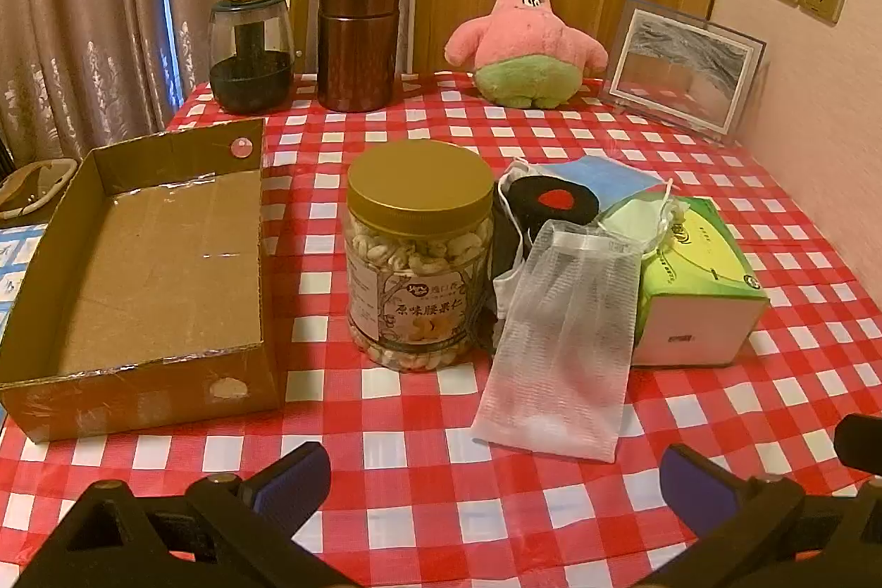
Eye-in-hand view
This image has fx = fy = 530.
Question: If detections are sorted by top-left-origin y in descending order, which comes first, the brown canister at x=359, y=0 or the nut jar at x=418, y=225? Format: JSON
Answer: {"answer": "the nut jar"}

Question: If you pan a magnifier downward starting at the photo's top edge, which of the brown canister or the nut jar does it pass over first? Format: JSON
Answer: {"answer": "the brown canister"}

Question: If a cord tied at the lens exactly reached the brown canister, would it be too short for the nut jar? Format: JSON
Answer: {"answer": "no"}

